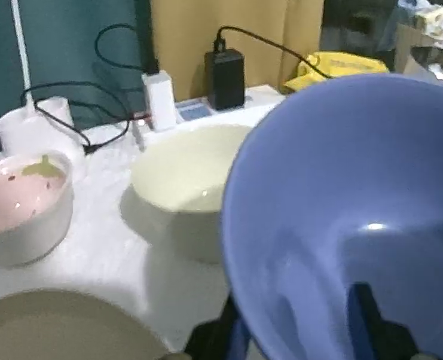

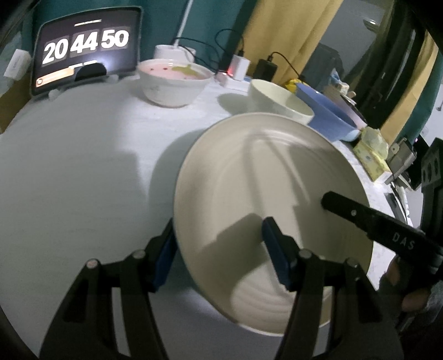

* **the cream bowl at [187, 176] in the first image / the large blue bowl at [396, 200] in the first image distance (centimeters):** 18.2
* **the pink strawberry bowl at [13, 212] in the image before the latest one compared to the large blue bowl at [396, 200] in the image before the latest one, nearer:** large blue bowl
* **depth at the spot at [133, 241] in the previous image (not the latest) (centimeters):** 30.1
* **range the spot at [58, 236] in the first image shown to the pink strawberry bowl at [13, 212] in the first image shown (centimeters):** 7.6
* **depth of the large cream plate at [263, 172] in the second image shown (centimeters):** 15.6
